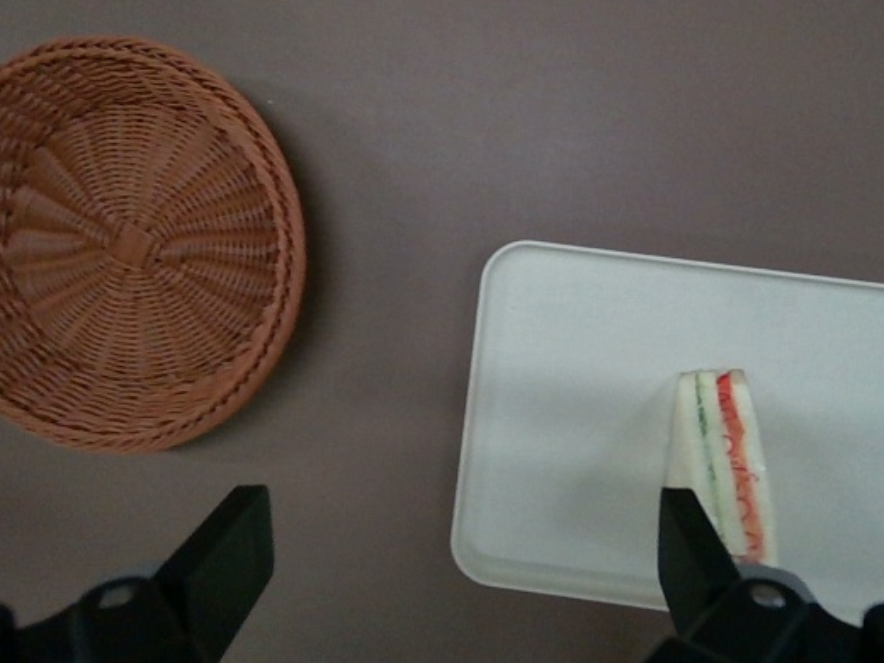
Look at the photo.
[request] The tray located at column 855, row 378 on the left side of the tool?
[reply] no
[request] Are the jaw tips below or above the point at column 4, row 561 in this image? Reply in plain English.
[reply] In the image, the jaw tips are above the point at column 4, row 561.
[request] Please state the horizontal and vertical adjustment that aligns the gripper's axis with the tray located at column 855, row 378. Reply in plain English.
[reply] In the gripper's frame, pointing the fingers straight at the tray located at column 855, row 378 calls for a shift of 0.260 meters right and 0.069 meters down.
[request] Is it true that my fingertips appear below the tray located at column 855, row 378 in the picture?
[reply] Yes.
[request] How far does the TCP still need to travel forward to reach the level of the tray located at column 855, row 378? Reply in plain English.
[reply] The forward offset of the tray located at column 855, row 378 from the gripper's fingertips along the gripper's axis is 0.309 meters.
